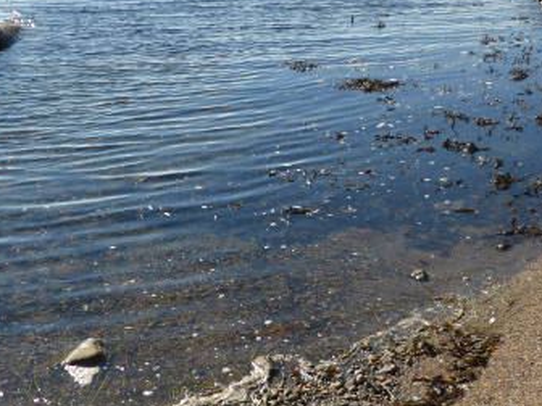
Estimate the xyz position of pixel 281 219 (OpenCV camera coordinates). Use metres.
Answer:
(0.15, 0.23, 10.27)

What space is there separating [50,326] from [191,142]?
6125mm

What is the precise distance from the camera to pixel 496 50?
19426mm

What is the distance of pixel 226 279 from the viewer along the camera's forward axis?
8.76m

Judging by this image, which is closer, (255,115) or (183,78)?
(255,115)

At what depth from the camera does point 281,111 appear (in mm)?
15175

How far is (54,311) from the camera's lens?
829cm

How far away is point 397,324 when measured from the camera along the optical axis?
7.75m

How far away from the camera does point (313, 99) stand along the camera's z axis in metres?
16.0

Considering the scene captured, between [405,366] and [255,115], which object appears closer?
[405,366]

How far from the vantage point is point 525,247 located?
9.17m

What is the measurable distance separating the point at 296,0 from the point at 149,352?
79.7 feet

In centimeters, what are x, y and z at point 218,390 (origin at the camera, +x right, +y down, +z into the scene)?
(-48, 172, 691)

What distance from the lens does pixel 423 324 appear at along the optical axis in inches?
303

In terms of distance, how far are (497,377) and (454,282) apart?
185 cm

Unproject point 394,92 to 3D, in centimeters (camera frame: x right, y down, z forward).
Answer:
(267, -239, 1616)

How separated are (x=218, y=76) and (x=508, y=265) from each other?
1115cm

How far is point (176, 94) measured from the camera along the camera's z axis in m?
17.0

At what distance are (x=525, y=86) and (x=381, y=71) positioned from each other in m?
3.52

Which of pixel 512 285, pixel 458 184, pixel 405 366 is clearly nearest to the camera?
pixel 405 366

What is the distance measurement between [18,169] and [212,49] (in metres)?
9.94

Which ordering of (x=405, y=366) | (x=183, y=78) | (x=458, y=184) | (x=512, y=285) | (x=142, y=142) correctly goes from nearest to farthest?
(x=405, y=366) < (x=512, y=285) < (x=458, y=184) < (x=142, y=142) < (x=183, y=78)
